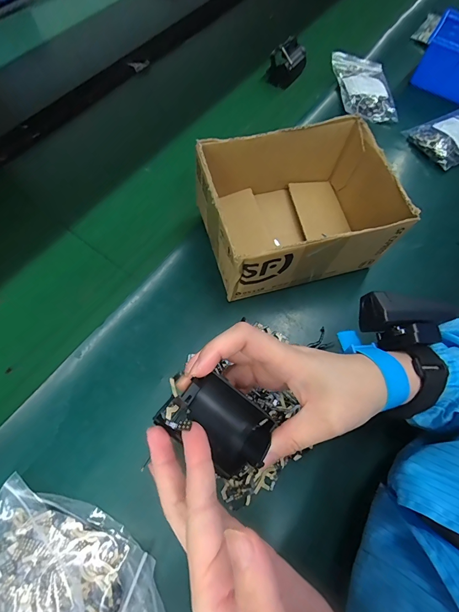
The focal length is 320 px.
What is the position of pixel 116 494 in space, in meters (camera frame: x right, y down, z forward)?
(-0.106, 0.177, 0.298)

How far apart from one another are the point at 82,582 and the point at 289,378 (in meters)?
0.248

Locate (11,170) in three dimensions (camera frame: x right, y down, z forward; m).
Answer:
(-0.334, -0.208, 0.486)

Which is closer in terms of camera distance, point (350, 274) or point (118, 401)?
point (118, 401)

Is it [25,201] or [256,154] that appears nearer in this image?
[256,154]

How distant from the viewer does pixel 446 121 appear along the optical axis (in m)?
0.518

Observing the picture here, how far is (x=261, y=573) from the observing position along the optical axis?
0.135 meters

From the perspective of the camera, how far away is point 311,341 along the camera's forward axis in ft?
1.198

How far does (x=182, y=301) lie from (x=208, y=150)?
0.168m

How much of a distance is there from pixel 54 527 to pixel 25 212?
449 mm

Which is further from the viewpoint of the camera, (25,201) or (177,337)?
(25,201)

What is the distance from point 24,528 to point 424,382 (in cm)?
34.7

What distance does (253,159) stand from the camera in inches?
14.81

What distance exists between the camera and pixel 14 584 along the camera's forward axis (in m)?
0.250

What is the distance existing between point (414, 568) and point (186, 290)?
1.003 feet

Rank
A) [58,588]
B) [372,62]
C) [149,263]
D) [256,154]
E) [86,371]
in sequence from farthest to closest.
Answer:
[372,62] > [149,263] > [256,154] > [86,371] > [58,588]

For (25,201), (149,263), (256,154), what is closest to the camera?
(256,154)

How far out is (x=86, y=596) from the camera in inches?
10.16

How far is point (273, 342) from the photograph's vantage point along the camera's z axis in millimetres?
213

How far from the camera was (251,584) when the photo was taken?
0.436 ft

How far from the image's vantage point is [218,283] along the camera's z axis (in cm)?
38.7

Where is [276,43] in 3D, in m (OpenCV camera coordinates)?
(0.078, -0.439, 0.530)

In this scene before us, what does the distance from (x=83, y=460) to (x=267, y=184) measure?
1.268 ft
